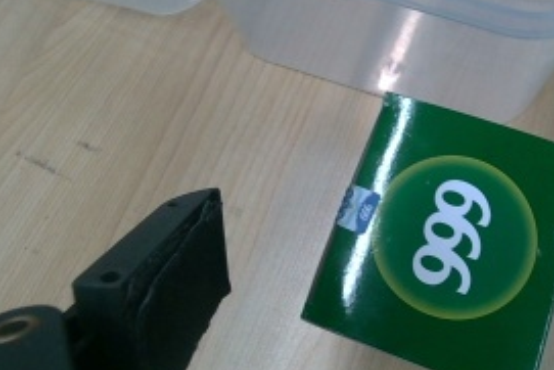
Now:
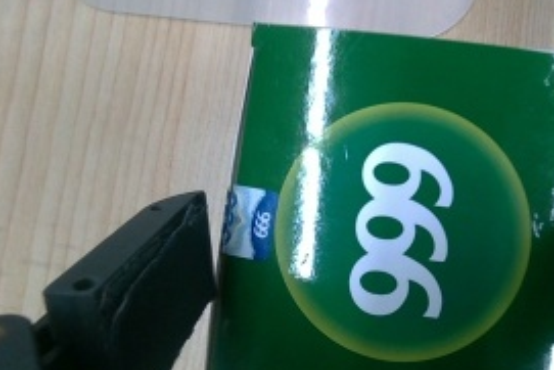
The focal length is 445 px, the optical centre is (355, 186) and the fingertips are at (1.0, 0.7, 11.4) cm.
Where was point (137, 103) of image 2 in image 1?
[267, 126]
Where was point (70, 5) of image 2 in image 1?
[238, 49]
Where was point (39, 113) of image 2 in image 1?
[197, 119]
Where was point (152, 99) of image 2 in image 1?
[278, 125]
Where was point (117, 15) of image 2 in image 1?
[268, 63]
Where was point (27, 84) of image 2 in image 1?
[194, 98]
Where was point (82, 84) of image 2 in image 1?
[232, 106]
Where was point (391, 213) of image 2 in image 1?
[448, 223]
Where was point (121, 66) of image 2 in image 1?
[262, 98]
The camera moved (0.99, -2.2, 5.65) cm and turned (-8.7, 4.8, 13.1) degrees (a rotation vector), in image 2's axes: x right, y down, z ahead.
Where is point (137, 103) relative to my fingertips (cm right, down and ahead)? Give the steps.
Match in image 1: (267, 126)
Lens distortion: small
Without the rotation = (267, 126) rotated by (8.7, -4.8, -13.1) degrees = (205, 81)
Disparity in x = 205 − 137 = 68 px
Pixels from centre = 205 − 355 = -150 px
Depth = (focal length × move right − pixels from centre × move ahead) ÷ disparity = (445 × 0.99 − (-150) × 5.65) ÷ 68 = (440.55 − (-847.5)) ÷ 68 = 1288.05 ÷ 68 = 18.9 cm
Right of the camera = (x − centre x) × depth ÷ focal length = (137 − 355) × 18.9 ÷ 445 = -9.3 cm
Down from the camera = (y − centre y) × depth ÷ focal length = (103 − 186) × 18.9 ÷ 445 = -3.5 cm
Offset = (right, down, depth) − fingertips = (-9.3, -3.5, 18.9) − (1.0, 0.7, 11.4) = (-10.3, -4.2, 7.5) cm
Between the fingers? no
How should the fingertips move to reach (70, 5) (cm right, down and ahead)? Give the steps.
Match in image 1: (238, 49)
Lens distortion: small
Without the rotation = (238, 49) rotated by (8.7, -4.8, -13.1) degrees = (150, 4)
Disparity in x = 150 − 70 = 80 px
Pixels from centre = 150 − 355 = -205 px
Depth = (focal length × move right − pixels from centre × move ahead) ÷ disparity = (445 × 0.99 − (-205) × 5.65) ÷ 80 = (440.55 − (-1158.25)) ÷ 80 = 1598.8 ÷ 80 = 20.0 cm
Right of the camera ≈ -13.0 cm
Down from the camera ≈ -8.2 cm
Offset = (right, down, depth) − fingertips = (-13.0, -8.2, 20.0) − (1.0, 0.7, 11.4) = (-14.0, -8.9, 8.6) cm
Between the fingers? no
